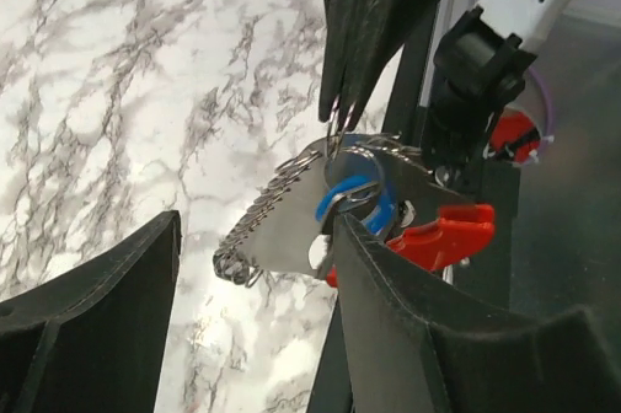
- Seen in the photo, is the red clip located at (448, 235) positioned left or right of the silver key located at (292, 230)?
A. right
B. left
- A
- Relative to the blue-headed key located at (383, 215), is the gripper on the left side?
A. No
B. Yes
- B
